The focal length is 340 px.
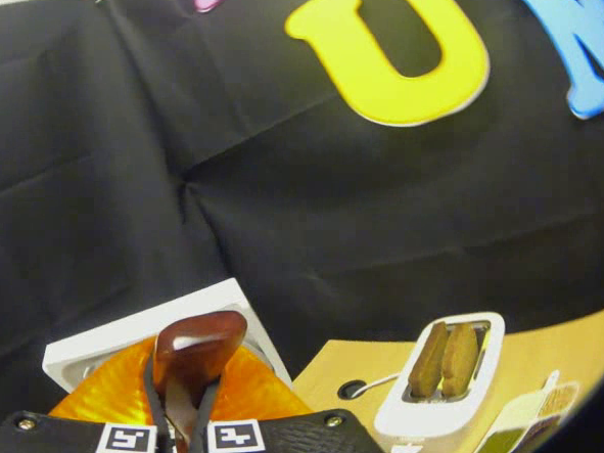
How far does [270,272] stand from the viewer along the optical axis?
747 millimetres

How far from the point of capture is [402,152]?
534 mm

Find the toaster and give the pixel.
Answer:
(442,383)

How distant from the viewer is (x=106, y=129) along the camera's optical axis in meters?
0.682

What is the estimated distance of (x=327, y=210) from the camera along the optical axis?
2.120 ft

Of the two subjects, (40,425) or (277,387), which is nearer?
(40,425)

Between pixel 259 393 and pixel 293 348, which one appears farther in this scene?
pixel 293 348

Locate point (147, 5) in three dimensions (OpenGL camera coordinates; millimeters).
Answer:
(-317, 611, -566)

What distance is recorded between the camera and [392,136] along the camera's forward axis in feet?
1.735

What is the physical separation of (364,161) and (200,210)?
0.424m

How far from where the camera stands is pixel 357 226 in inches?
24.81

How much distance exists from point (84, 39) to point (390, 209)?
87.8 centimetres

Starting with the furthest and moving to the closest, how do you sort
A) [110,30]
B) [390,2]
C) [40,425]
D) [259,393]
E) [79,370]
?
1. [110,30]
2. [390,2]
3. [79,370]
4. [259,393]
5. [40,425]

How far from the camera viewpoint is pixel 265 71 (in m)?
0.561

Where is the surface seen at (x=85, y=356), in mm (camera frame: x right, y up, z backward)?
(-189, -149, -242)

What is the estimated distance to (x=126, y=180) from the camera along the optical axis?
71.9cm

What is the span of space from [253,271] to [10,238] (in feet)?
2.219

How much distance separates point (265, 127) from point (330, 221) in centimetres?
24.3
